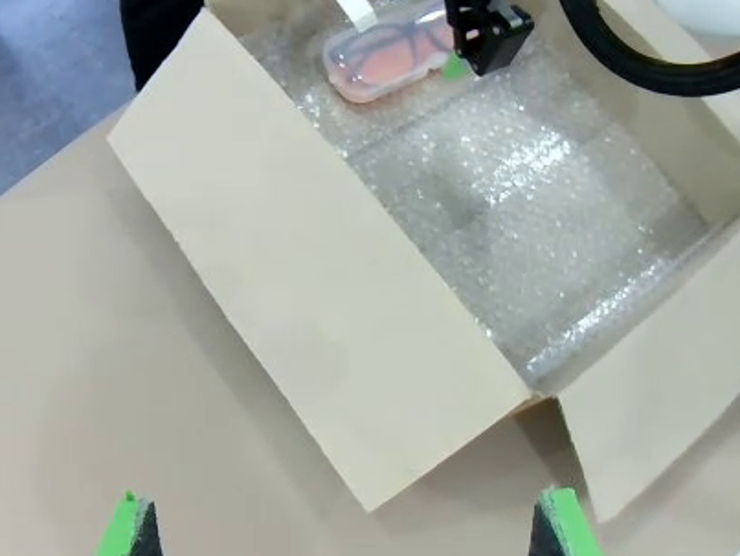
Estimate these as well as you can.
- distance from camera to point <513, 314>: 18.6 inches
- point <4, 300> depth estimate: 18.1 inches
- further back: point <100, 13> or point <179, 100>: point <100, 13>
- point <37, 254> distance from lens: 18.6 inches
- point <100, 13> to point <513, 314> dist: 63.4 inches
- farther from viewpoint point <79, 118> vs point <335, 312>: point <79, 118>
